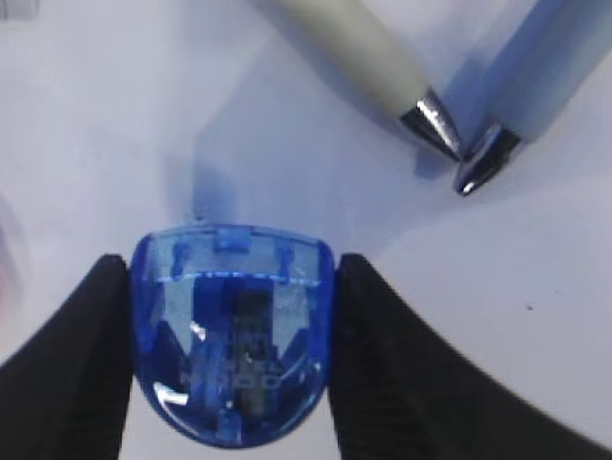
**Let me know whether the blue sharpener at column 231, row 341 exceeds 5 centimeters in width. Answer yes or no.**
No

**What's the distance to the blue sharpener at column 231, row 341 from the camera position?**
4.2 inches

